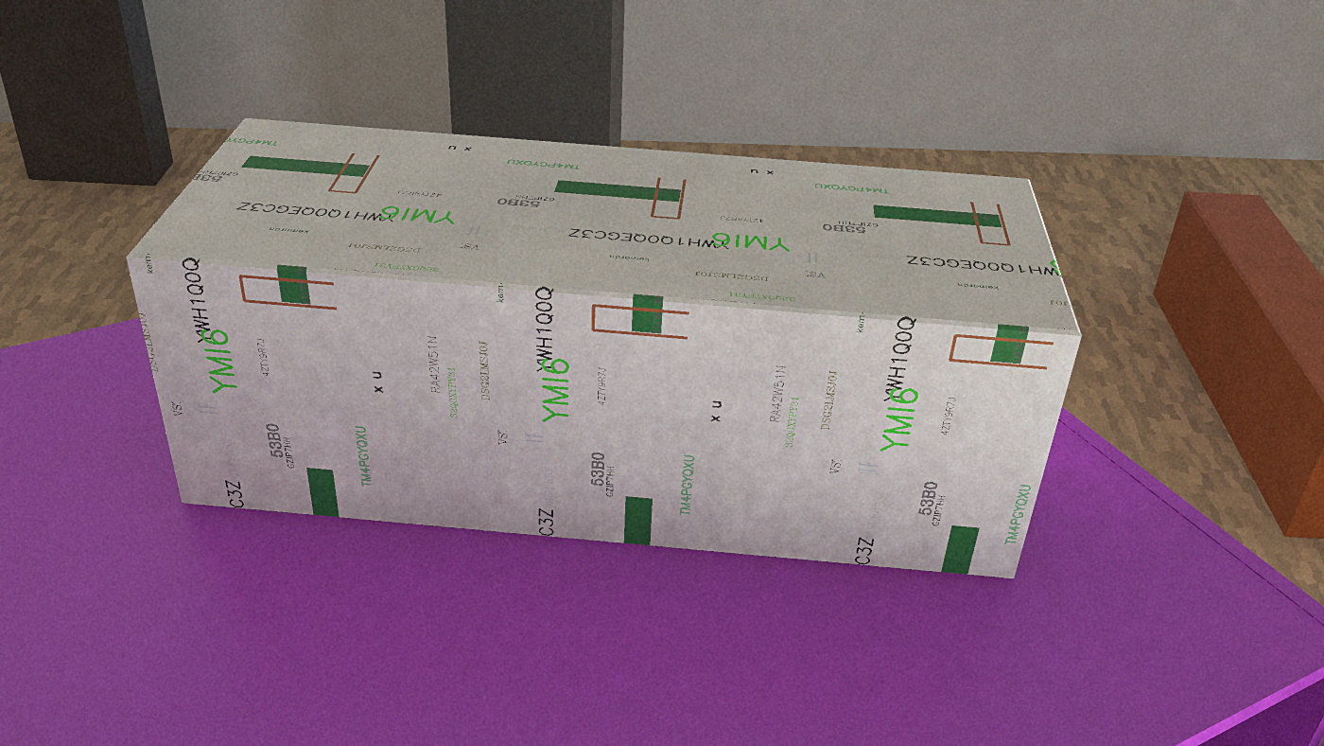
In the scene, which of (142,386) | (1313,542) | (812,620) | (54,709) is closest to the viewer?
(54,709)

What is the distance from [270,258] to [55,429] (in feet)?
0.356

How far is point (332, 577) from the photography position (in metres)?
0.306

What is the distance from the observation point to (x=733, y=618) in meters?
0.301

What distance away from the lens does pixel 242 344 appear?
29.4 centimetres

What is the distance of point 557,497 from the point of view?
0.312 meters

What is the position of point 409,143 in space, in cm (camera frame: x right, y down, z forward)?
(-6.6, -6.0, 33.4)

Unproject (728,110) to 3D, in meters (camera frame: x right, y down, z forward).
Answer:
(0.151, -0.595, 2.903)

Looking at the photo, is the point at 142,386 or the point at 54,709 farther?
the point at 142,386

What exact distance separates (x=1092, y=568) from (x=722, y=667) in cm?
10.1

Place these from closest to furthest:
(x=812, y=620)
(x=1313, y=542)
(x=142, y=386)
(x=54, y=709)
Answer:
(x=54, y=709)
(x=812, y=620)
(x=142, y=386)
(x=1313, y=542)

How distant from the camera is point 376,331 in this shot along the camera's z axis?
0.946 ft

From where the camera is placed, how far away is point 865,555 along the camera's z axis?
31.4 cm

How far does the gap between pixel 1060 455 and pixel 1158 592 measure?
54mm

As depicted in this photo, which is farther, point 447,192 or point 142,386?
point 142,386

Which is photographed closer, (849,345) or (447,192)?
(849,345)

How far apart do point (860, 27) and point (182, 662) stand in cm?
270.2

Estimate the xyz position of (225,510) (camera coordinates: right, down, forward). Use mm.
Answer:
(-110, 35, 323)

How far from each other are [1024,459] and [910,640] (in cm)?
4.9

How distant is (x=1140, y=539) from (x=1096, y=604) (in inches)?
1.18

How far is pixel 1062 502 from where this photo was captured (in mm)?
340

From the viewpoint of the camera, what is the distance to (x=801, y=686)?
0.285 meters

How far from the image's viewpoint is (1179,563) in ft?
1.059
